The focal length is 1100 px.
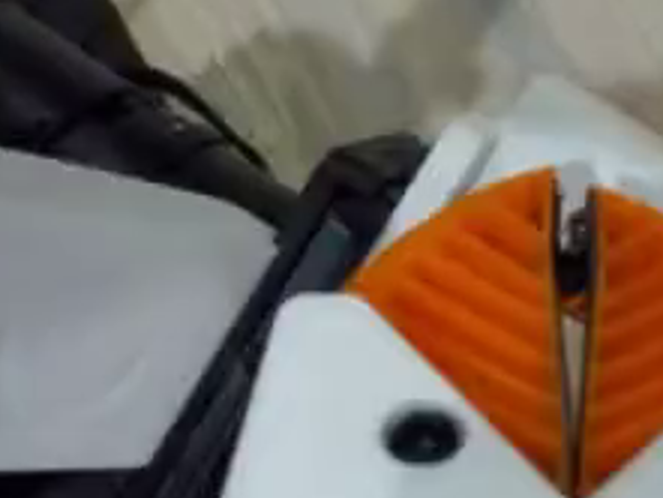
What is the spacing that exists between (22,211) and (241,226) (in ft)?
0.164

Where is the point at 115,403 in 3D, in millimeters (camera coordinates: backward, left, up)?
(-229, 40, -29)

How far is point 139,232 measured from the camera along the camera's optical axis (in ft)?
0.702

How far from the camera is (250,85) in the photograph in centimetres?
44.5

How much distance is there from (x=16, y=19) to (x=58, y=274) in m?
0.085

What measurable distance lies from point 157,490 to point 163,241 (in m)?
0.062

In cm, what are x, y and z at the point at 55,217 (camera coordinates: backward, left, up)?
(-20.0, 4.6, 0.6)

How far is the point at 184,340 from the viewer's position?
23.2cm

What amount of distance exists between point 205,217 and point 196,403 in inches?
1.58

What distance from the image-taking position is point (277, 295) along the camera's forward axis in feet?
0.769

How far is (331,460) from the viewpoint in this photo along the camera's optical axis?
0.431ft

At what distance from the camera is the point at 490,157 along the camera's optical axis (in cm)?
21.9

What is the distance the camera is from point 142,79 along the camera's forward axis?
1.491 ft

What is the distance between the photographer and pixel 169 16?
0.453 meters

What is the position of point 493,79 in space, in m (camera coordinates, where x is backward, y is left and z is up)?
(-0.409, -0.061, 0.064)

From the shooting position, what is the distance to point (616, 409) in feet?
0.446
